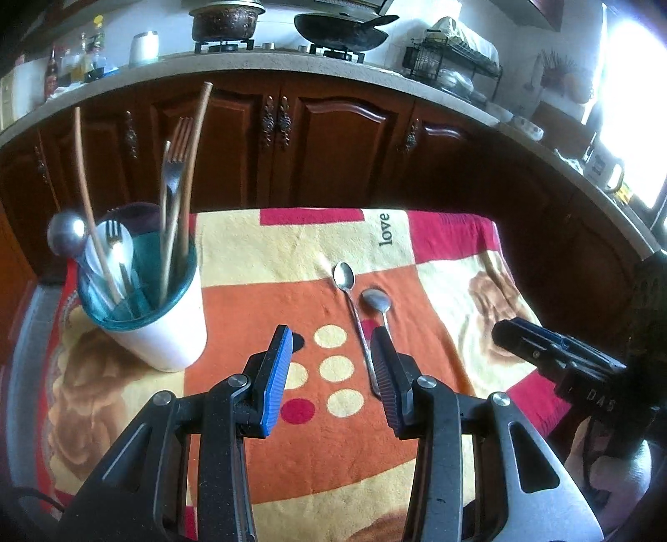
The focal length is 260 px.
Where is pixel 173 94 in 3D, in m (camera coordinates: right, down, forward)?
(-0.393, -0.451, 0.439)

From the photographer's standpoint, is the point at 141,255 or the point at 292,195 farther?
the point at 292,195

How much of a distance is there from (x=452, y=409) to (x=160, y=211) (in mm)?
259

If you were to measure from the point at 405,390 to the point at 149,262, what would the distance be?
0.255 m

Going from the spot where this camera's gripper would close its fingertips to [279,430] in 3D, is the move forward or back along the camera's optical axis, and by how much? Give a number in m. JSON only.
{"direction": "forward", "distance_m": 0.085}

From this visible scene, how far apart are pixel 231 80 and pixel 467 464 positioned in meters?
0.849

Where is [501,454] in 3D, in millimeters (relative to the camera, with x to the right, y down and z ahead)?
(46, 49, 44)

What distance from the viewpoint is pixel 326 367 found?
27.4 cm

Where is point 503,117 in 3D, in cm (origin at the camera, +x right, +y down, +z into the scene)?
(84.4, -75.2, 86.0)

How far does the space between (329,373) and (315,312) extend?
0.083 metres

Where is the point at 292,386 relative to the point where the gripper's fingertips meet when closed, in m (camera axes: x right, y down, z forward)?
(-0.038, 0.085, 0.120)

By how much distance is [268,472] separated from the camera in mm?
182

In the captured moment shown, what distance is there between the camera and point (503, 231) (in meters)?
0.774

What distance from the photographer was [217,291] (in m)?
0.312

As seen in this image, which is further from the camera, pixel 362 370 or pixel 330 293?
pixel 330 293

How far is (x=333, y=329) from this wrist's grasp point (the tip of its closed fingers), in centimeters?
18.2

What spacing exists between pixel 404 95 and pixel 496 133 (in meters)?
0.427

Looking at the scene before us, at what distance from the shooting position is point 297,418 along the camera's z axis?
228 mm

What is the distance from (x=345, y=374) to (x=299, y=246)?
0.188 m

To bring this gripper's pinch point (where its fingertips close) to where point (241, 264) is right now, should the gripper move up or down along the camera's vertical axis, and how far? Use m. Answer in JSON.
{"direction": "up", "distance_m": 0.046}

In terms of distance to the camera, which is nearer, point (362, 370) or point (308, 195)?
point (362, 370)

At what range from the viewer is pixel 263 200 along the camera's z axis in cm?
77.2

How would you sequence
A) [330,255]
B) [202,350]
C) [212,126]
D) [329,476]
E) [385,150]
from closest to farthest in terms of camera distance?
[329,476], [202,350], [330,255], [212,126], [385,150]

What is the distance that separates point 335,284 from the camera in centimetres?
35.8

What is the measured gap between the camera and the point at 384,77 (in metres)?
0.538

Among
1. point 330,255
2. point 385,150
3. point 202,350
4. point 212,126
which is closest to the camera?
point 202,350

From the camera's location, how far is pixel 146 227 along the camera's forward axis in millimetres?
204
